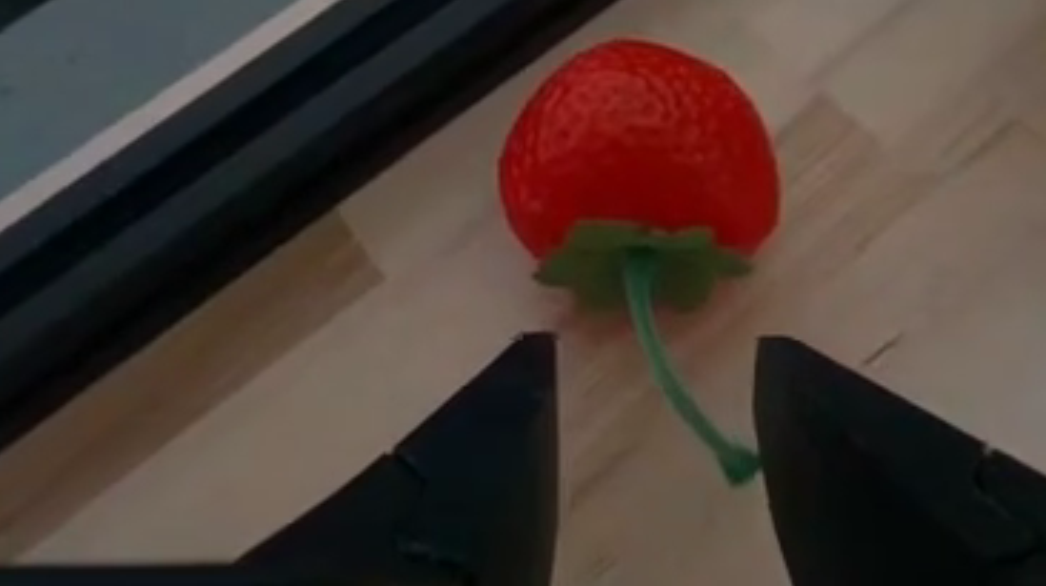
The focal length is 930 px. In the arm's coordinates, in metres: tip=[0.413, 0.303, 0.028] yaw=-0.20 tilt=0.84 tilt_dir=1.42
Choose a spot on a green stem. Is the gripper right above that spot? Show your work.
Green stem: pixel (735, 461)
Where the gripper would land: (659, 451)
Gap right in the image ≈ 0.011 m
Gap up in the image ≈ -0.002 m
Image right, in the arm's axes = (cos(yaw), sin(yaw)) = (cos(-0.20), sin(-0.20)) = (0.980, -0.199)
Image up, in the arm's axes = (-sin(yaw), cos(yaw)) = (0.199, 0.980)
Move = gap right · image right + gap up · image up = 0.011 · (0.980, -0.199) + (-0.002) · (0.199, 0.980) = (0.010, -0.004) m
Target = tip + move = (0.413, 0.303) + (0.010, -0.004) = (0.423, 0.299) m
Distance to move = √(0.010² + (-0.004)²) = 0.011 m
Lined up (within 0.02 m)? 0.011 < 0.02, so yes
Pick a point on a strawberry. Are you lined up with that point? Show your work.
Strawberry: pixel (635, 158)
Where the gripper would land: (659, 451)
Gap right in the image ≈ -0.002 m
Gap up in the image ≈ 0.032 m
Image right, in the arm's axes = (cos(yaw), sin(yaw)) = (cos(-0.20), sin(-0.20)) = (0.980, -0.199)
Image up, in the arm's axes = (-sin(yaw), cos(yaw)) = (0.199, 0.980)
Move = gap right · image right + gap up · image up = -0.002 · (0.980, -0.199) + 0.032 · (0.199, 0.980) = (0.004, 0.032) m
Target = tip + move = (0.413, 0.303) + (0.004, 0.032) = (0.417, 0.335) m
Distance to move = √(0.004² + 0.032²) = 0.032 m
Lined up (within 0.02 m)? 0.032 ≥ 0.02, so no
